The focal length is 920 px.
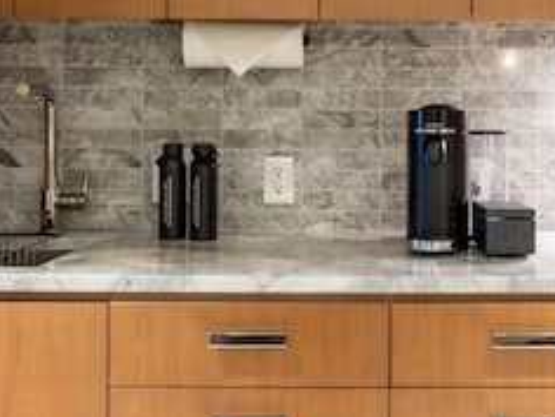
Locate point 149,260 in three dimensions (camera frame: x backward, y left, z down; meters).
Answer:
(-2.10, 0.28, 0.11)

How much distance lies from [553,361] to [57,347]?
39.1 inches

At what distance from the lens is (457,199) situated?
2116mm

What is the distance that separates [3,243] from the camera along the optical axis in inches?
96.5

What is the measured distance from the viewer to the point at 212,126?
2547 mm

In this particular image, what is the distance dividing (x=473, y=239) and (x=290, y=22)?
0.70m

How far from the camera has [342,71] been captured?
2.49m

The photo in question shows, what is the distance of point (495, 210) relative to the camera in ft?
6.63

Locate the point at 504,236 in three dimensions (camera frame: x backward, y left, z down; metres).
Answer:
(-2.02, -0.50, 0.06)

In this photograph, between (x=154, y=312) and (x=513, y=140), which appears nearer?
(x=154, y=312)

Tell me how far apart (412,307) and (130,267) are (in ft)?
1.94

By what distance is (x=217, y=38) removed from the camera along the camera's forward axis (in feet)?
7.57

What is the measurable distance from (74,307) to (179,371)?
0.25m

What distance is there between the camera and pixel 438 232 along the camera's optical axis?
2.11 m

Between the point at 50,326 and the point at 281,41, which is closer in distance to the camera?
the point at 50,326

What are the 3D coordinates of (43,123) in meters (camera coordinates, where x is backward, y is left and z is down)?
(-2.59, 0.63, -0.24)

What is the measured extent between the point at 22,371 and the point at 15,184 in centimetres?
80

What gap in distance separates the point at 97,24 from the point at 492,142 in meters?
1.13

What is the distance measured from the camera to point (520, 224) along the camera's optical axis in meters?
2.01

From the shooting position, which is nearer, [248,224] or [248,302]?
[248,302]

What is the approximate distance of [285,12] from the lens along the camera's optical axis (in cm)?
217
